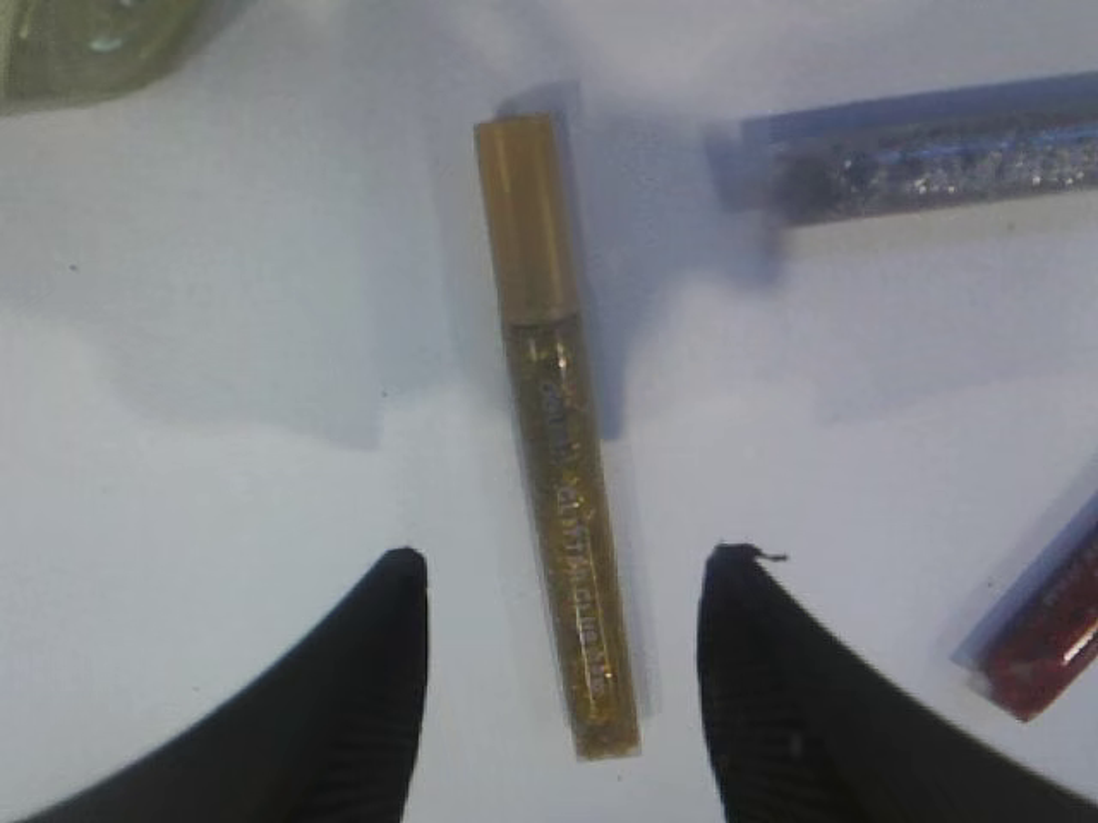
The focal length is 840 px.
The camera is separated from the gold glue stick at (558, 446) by 15.0 centimetres.
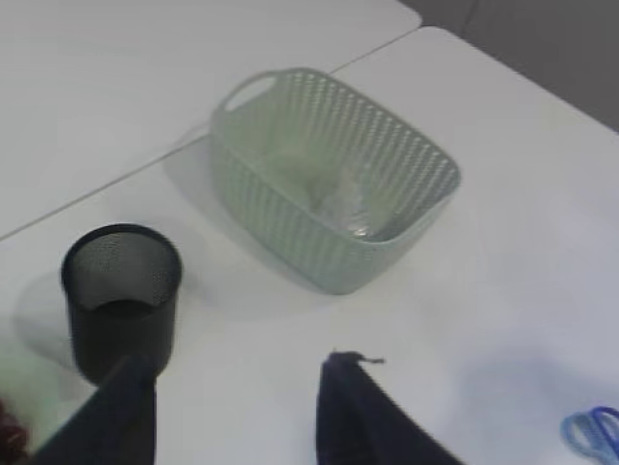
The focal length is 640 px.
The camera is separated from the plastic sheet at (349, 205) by 61.8 centimetres.
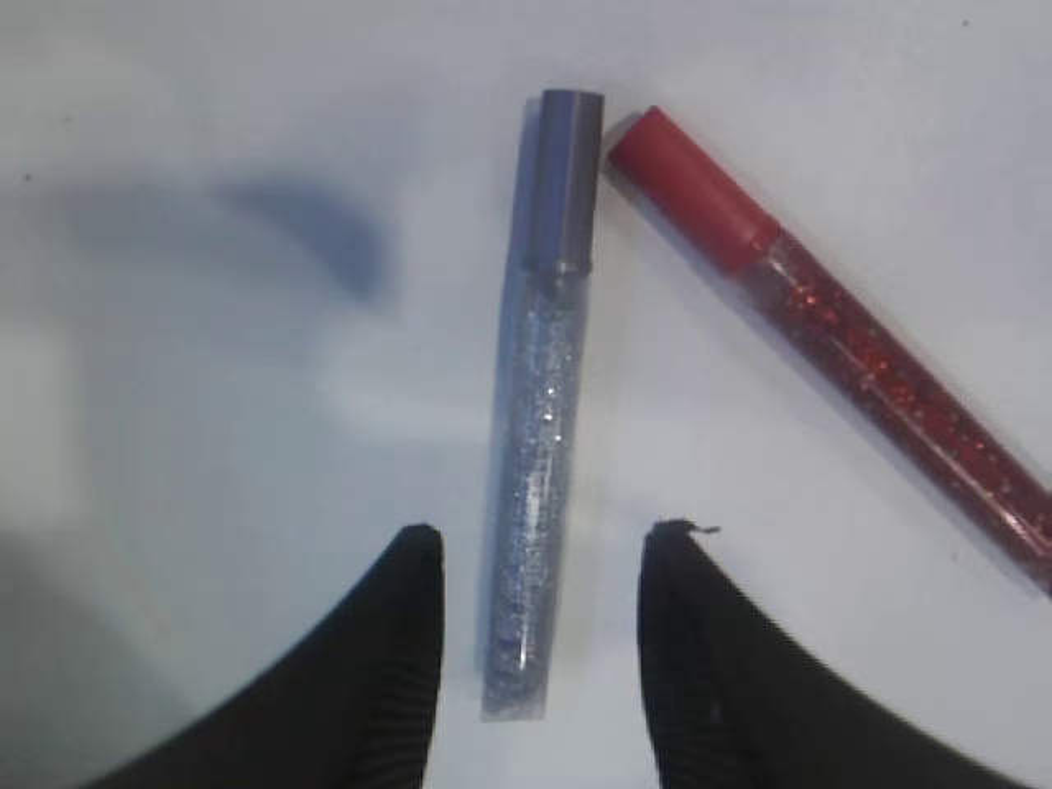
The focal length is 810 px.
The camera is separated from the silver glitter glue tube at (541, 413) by 16.1 centimetres.
